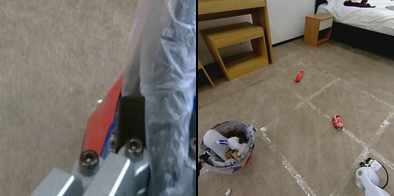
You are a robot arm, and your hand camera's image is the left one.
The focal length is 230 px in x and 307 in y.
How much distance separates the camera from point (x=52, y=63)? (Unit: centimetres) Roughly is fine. 46 centimetres from the camera.
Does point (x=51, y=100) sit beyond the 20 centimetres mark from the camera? Yep.
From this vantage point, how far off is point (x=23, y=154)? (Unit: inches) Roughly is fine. Approximately 16 inches.
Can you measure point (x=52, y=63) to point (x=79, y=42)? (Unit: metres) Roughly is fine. I'd say 0.07 metres.
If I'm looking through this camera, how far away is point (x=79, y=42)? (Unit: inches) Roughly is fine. It's about 19 inches away.
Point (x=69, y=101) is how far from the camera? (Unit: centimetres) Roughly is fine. Maybe 44 centimetres.
